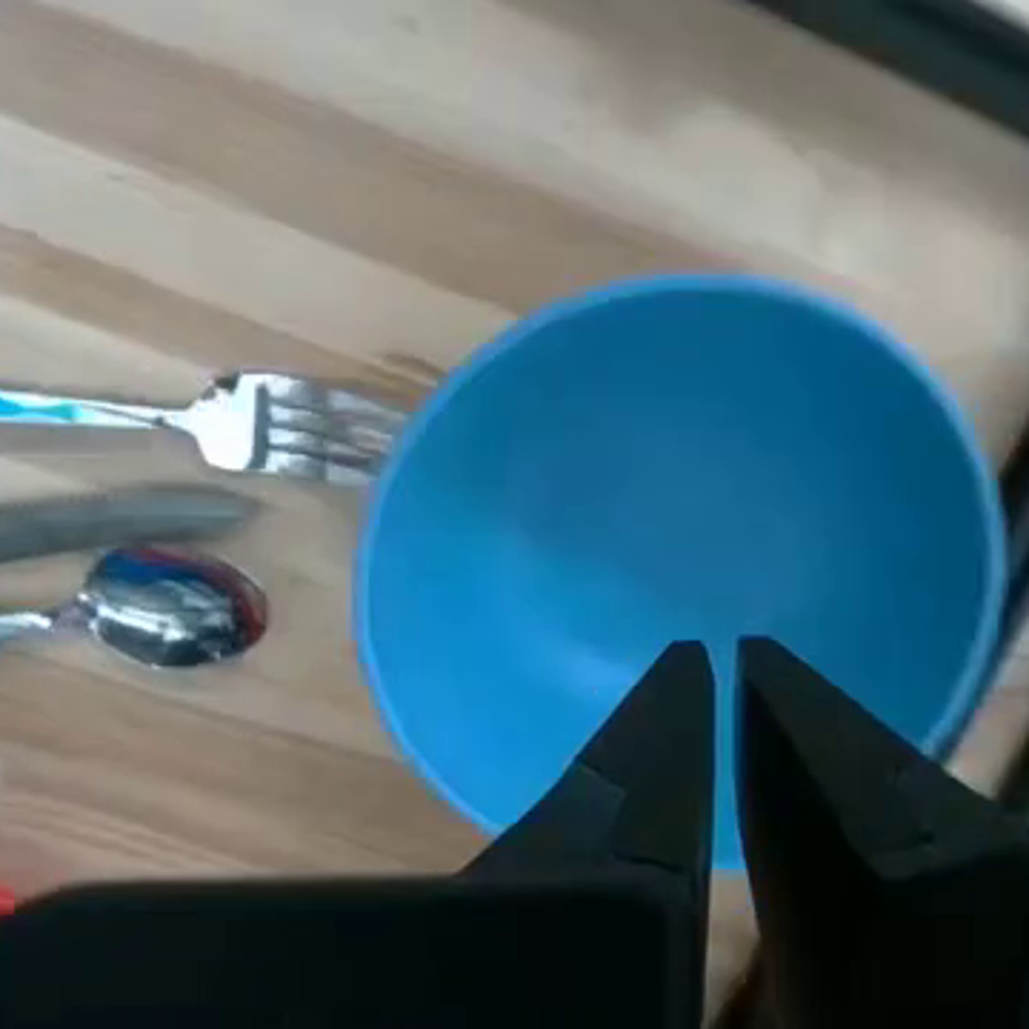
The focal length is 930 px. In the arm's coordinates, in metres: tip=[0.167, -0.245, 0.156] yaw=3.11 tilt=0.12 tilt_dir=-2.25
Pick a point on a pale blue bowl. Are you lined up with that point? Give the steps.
Pale blue bowl: at (687, 470)
Spot straight below the gripper: (622, 434)
Error right in the image ~ 0.018 m
Error up in the image ~ -0.011 m
Image right, in the arm's axes = (cos(yaw), sin(yaw)) = (cos(3.11), sin(3.11)) = (-1.000, 0.032)
Image up, in the arm's axes = (-sin(yaw), cos(yaw)) = (-0.032, -1.000)
Move = error right * image right + error up * image up = 0.018 * (-1.000, 0.032) + (-0.011) * (-0.032, -1.000) = (-0.018, 0.012) m
New position = tip + move = (0.167, -0.245) + (-0.018, 0.012) = (0.149, -0.233) m
Distance to move = sqrt((-0.018)**2 + 0.012**2) = 0.022 m
Lined up (within 0.02 m)? 0.022 >= 0.02, so no
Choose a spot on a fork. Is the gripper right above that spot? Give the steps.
Fork: at (275, 424)
Spot straight below the gripper: (622, 434)
Error right in the image ~ -0.097 m
Error up in the image ~ 0.003 m
Image right, in the arm's axes = (cos(yaw), sin(yaw)) = (cos(3.11), sin(3.11)) = (-1.000, 0.032)
Image up, in the arm's axes = (-sin(yaw), cos(yaw)) = (-0.032, -1.000)
Move = error right * image right + error up * image up = -0.097 * (-1.000, 0.032) + 0.003 * (-0.032, -1.000) = (0.097, -0.006) m
New position = tip + move = (0.167, -0.245) + (0.097, -0.006) = (0.264, -0.251) m
Distance to move = sqrt(0.097**2 + (-0.006)**2) = 0.097 m
Lined up (within 0.02 m)? 0.097 >= 0.02, so no
